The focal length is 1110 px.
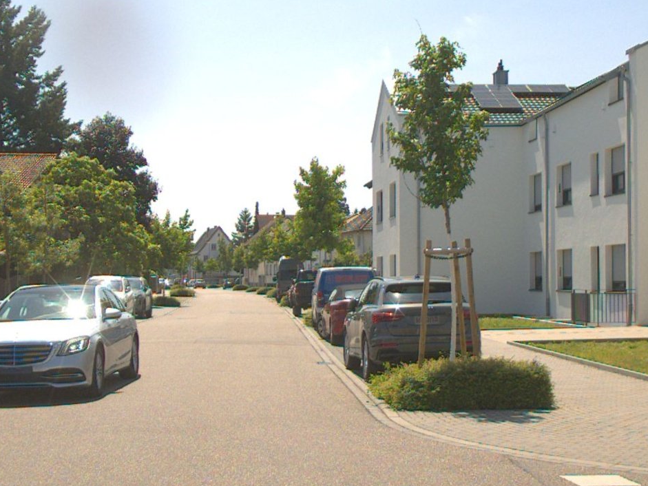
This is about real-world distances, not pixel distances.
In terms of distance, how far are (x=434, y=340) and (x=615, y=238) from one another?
733 inches

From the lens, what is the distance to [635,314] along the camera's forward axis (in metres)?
32.3

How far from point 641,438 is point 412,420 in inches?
108

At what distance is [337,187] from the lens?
39.5m

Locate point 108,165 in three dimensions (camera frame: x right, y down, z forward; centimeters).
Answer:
(-1509, -515, 7750)

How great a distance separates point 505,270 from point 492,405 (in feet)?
103

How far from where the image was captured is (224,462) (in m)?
9.36

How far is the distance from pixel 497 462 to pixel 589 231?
2794 centimetres

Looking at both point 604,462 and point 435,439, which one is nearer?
point 604,462

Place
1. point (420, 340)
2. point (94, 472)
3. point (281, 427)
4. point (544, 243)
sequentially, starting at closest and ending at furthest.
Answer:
point (94, 472)
point (281, 427)
point (420, 340)
point (544, 243)

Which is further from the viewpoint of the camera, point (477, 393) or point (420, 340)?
point (420, 340)

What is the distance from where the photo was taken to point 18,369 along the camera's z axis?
14687 mm

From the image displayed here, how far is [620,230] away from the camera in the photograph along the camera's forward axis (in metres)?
33.5

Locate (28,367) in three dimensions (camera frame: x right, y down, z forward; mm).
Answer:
(-3909, 1566, 14612)

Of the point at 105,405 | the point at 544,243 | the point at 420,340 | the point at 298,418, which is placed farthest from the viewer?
the point at 544,243

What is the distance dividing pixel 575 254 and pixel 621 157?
4835 mm

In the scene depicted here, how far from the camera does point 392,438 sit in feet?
36.0

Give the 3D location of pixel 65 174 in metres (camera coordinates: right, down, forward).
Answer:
(-14.36, -3.64, 61.39)

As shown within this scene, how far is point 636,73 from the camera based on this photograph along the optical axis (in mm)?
32249

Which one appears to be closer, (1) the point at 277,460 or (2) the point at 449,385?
(1) the point at 277,460

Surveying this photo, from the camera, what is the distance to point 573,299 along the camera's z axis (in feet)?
110

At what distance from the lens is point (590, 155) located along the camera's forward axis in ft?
119

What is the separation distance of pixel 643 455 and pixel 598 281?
27.1 meters
